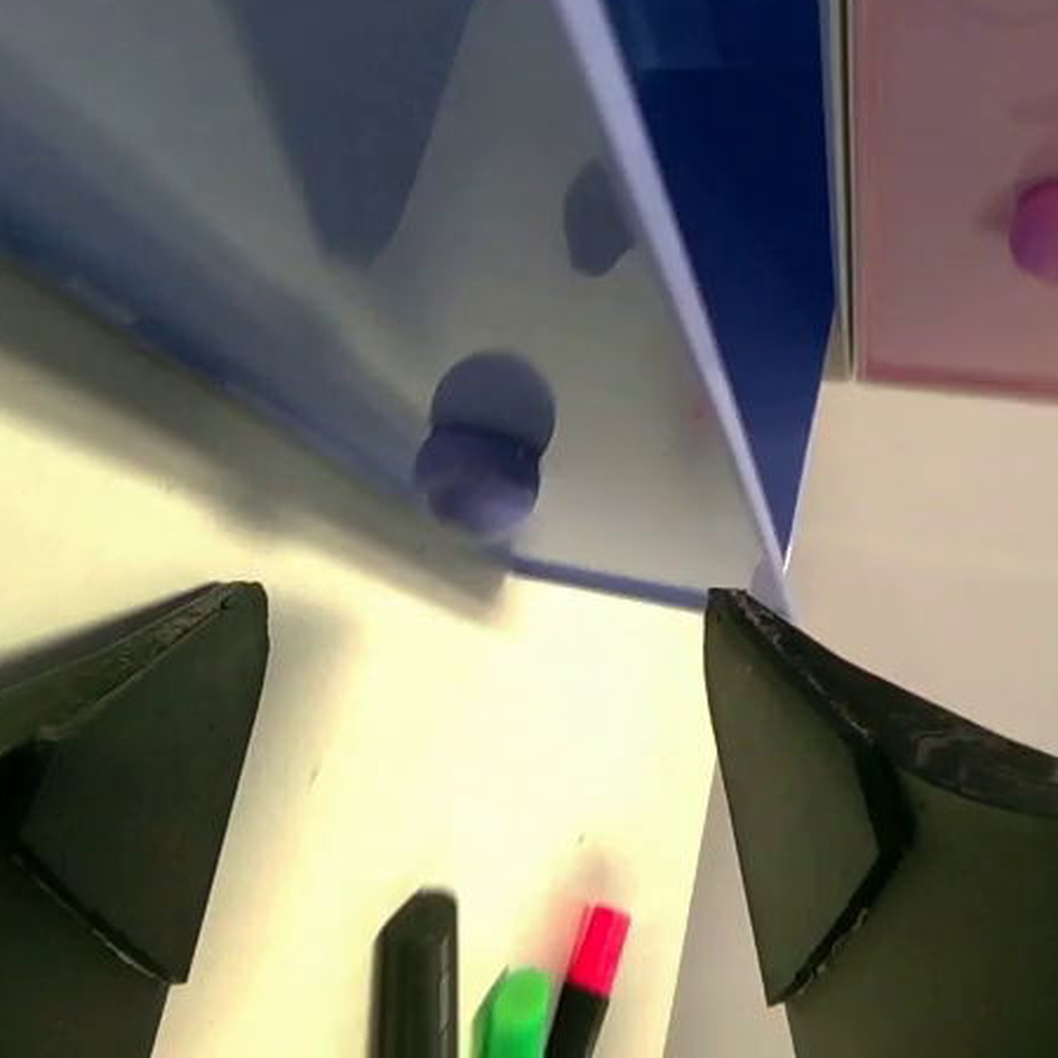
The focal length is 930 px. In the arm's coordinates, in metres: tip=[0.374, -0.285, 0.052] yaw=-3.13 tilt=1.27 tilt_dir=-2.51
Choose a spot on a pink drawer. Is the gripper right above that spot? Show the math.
Pink drawer: pixel (1028, 59)
Going straight down, the gripper lands at: (283, 575)
Error right in the picture ≈ 0.034 m
Error up in the picture ≈ 0.082 m
Picture right, in the arm's axes = (cos(yaw), sin(yaw)) = (cos(-3.13), sin(-3.13)) = (-1.000, -0.012)
Picture up, in the arm's axes = (-sin(yaw), cos(yaw)) = (0.012, -1.000)
Move = error right × picture right + error up × picture up = 0.034 × (-1.000, -0.012) + 0.082 × (0.012, -1.000) = (-0.033, -0.082) m
Goal = tip + move = (0.374, -0.285) + (-0.033, -0.082) = (0.341, -0.367) m
Length of the move = √((-0.033)² + (-0.082)²) = 0.088 m
Lined up (within 0.02 m)? 0.088 ≥ 0.02, so no
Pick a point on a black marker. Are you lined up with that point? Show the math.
Black marker: pixel (417, 941)
Going straight down, the gripper lands at: (283, 575)
Error right in the picture ≈ 0.029 m
Error up in the picture ≈ -0.101 m
Picture right, in the arm's axes = (cos(yaw), sin(yaw)) = (cos(-3.13), sin(-3.13)) = (-1.000, -0.012)
Picture up, in the arm's axes = (-sin(yaw), cos(yaw)) = (0.012, -1.000)
Move = error right × picture right + error up × picture up = 0.029 × (-1.000, -0.012) + (-0.101) × (0.012, -1.000) = (-0.030, 0.101) m
Goal = tip + move = (0.374, -0.285) + (-0.030, 0.101) = (0.344, -0.184) m
Length of the move = √((-0.030)² + 0.101²) = 0.105 m
Lined up (within 0.02 m)? 0.105 ≥ 0.02, so no
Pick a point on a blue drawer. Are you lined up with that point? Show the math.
Blue drawer: pixel (375, 175)
Going straight down, the gripper lands at: (283, 575)
Error right in the picture ≈ -0.059 m, ignoring height (the point only appears right of the landing spot because of the viewpoint)
Error up in the picture ≈ 0.064 m
Picture right, in the arm's axes = (cos(yaw), sin(yaw)) = (cos(-3.13), sin(-3.13)) = (-1.000, -0.012)
Picture up, in the arm's axes = (-sin(yaw), cos(yaw)) = (0.012, -1.000)
Move = error right × picture right + error up × picture up = -0.059 × (-1.000, -0.012) + 0.064 × (0.012, -1.000) = (0.060, -0.063) m
Goal = tip + move = (0.374, -0.285) + (0.060, -0.063) = (0.434, -0.348) m
Length of the move = √(0.060² + (-0.063)²) = 0.087 m
Lined up (within 0.02 m)? 0.087 ≥ 0.02, so no
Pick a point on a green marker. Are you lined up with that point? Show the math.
Green marker: pixel (520, 998)
Going straight down, the gripper lands at: (283, 575)
Error right in the picture ≈ 0.090 m
Error up in the picture ≈ -0.174 m
Picture right, in the arm's axes = (cos(yaw), sin(yaw)) = (cos(-3.13), sin(-3.13)) = (-1.000, -0.012)
Picture up, in the arm's axes = (-sin(yaw), cos(yaw)) = (0.012, -1.000)
Move = error right × picture right + error up × picture up = 0.090 × (-1.000, -0.012) + (-0.174) × (0.012, -1.000) = (-0.092, 0.173) m
Goal = tip + move = (0.374, -0.285) + (-0.092, 0.173) = (0.282, -0.112) m
Length of the move = √((-0.092)² + 0.173²) = 0.196 m
Lined up (within 0.02 m)? 0.196 ≥ 0.02, so no
